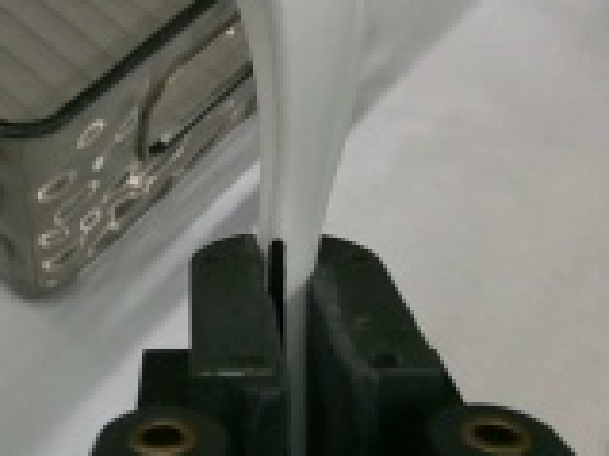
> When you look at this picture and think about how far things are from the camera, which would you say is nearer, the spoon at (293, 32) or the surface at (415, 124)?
the spoon at (293, 32)
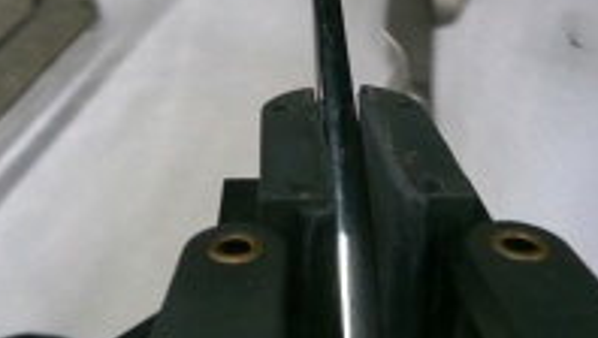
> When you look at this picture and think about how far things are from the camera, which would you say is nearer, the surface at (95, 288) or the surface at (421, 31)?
the surface at (95, 288)
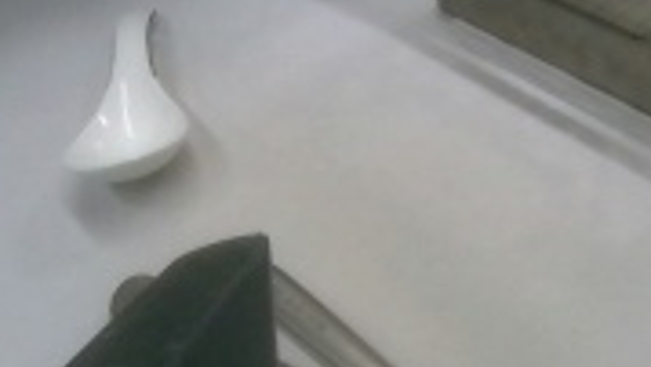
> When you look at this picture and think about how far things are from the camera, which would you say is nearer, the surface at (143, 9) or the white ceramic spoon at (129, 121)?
the white ceramic spoon at (129, 121)
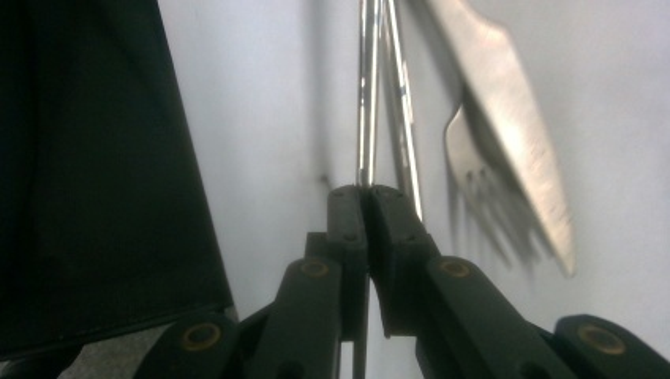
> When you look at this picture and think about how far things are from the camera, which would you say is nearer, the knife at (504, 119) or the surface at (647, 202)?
the knife at (504, 119)
